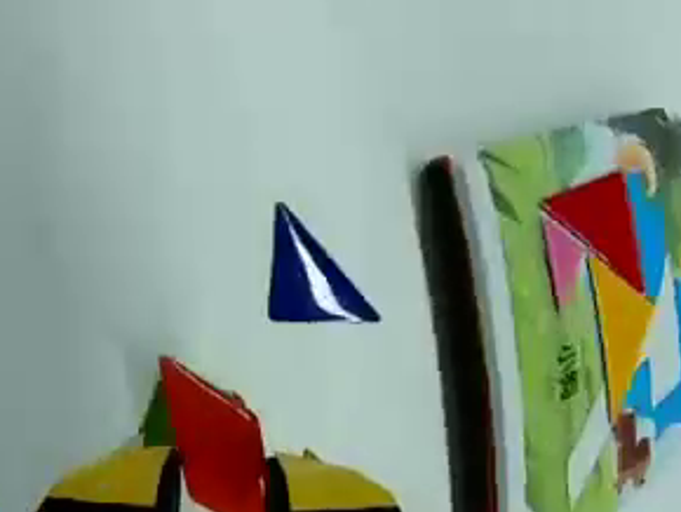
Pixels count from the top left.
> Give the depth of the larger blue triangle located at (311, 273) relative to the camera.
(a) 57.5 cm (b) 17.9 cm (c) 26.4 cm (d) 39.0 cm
b
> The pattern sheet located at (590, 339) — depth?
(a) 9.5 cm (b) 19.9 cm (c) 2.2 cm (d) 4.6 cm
b
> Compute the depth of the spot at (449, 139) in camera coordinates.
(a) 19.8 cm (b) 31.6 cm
a
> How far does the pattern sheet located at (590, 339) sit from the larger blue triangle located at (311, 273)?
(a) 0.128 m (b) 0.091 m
a
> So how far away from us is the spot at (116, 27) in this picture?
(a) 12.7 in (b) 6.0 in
b
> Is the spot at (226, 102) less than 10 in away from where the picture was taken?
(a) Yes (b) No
a
